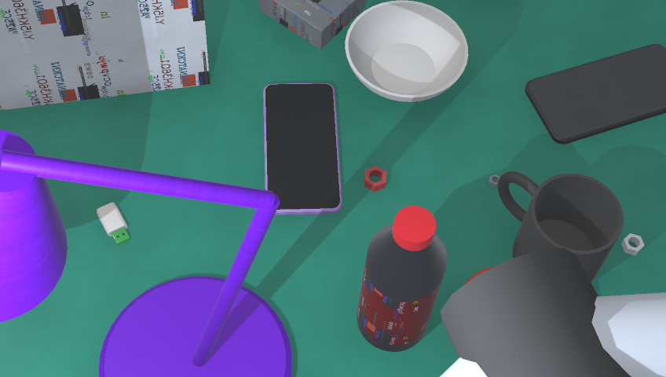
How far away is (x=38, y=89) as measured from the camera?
0.959 meters

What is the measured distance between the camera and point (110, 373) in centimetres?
83.0

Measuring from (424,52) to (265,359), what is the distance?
36.0cm

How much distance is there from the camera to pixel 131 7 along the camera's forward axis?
89.1 cm

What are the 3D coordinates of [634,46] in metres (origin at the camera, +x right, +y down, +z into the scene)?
(0.303, -0.142, 1.054)

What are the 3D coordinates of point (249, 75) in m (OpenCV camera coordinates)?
(-0.081, -0.109, 1.011)

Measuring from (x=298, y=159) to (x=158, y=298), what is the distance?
18.5cm

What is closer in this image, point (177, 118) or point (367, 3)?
point (177, 118)

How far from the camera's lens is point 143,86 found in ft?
3.232

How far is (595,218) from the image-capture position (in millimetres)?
907

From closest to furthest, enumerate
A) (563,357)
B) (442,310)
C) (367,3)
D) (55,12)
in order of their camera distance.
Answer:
1. (563,357)
2. (442,310)
3. (55,12)
4. (367,3)

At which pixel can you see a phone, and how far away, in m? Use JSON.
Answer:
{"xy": [601, 94], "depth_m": 1.010}

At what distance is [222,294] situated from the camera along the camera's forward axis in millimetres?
737

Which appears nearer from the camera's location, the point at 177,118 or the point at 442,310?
the point at 442,310

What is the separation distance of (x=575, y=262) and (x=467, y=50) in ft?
1.642

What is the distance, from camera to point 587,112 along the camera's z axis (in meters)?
0.998

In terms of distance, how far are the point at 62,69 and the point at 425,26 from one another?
0.349m

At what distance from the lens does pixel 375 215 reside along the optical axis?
938 millimetres
